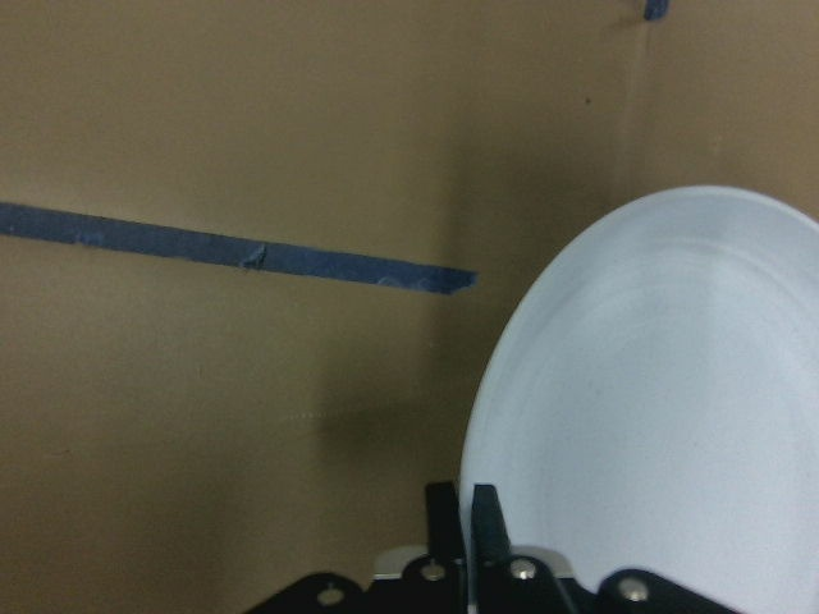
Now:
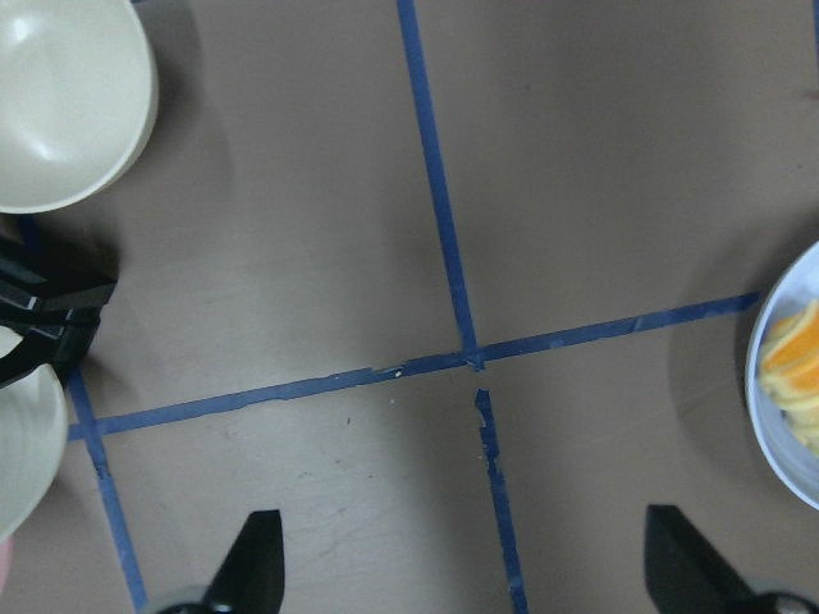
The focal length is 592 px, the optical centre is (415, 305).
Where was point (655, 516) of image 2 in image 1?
on the gripper
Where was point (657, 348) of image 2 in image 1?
[183, 300]
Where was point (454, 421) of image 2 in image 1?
out of view
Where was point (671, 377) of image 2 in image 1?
[196, 362]
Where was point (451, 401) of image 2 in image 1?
out of view
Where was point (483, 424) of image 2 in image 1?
out of view
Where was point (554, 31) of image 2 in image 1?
out of view
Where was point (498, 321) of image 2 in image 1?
out of view
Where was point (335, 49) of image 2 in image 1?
out of view
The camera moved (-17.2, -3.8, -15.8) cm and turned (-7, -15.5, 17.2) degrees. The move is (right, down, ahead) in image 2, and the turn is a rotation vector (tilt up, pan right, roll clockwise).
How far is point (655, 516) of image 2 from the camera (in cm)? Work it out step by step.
In image 1: it moves with the camera, so can't triangulate
Estimated depth ≈ 13.9 cm
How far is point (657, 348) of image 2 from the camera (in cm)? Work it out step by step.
In image 1: (183, 300)
Lens distortion: small
Corrected for the turn = (183, 300) rotated by (7, 15.5, -17.2) degrees = (349, 272)
Shift in x = 349 - 657 = -308 px
Pixels from centre = 349 - 415 = -66 px
Depth = (focal length × move right - pixels from centre × move ahead) / shift = (592 × (-17.2) - (-66) × (-15.8)) / (-308) = (-10182.4 - 1042.8) / (-308) = -11225.2 / (-308) = 36.4 cm
